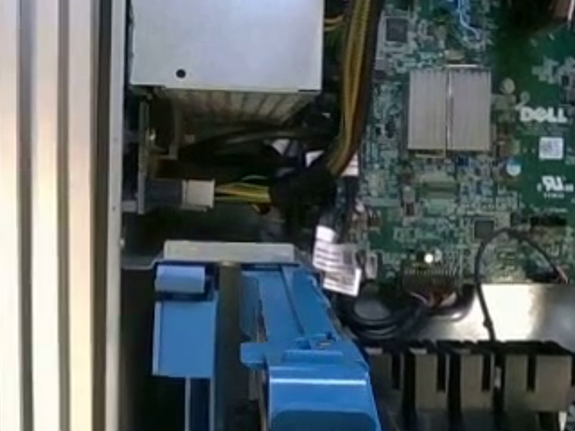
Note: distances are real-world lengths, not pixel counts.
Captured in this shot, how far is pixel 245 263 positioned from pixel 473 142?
18.5 cm

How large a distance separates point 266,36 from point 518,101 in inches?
8.20

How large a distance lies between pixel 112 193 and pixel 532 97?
0.853 ft

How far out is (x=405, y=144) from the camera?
1.253 feet

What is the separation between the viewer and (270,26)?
22.9 centimetres

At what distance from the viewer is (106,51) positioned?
0.221m

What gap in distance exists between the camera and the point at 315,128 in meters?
0.311

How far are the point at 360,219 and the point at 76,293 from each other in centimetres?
16.5

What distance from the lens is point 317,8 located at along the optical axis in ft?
0.756

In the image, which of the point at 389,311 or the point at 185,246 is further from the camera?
the point at 389,311

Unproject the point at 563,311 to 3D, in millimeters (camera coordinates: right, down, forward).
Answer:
(157, 55, 411)

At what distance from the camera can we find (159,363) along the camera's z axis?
24.1 cm

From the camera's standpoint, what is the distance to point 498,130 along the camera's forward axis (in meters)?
0.389

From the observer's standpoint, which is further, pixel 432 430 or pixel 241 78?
pixel 432 430

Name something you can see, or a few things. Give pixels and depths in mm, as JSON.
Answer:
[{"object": "disk", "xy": [309, 397], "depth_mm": 127}]

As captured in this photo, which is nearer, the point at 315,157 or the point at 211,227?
the point at 211,227

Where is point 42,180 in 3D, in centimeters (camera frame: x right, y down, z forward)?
(-13.8, -2.0, 39.2)

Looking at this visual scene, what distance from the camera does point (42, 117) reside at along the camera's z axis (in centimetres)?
39.0
